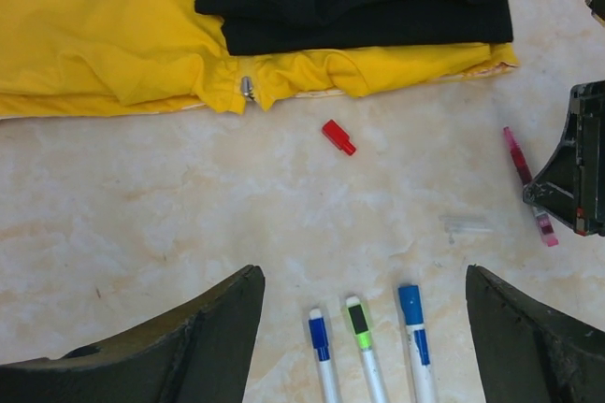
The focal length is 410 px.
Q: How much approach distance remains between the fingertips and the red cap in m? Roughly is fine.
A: 0.20
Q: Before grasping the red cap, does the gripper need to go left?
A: Yes.
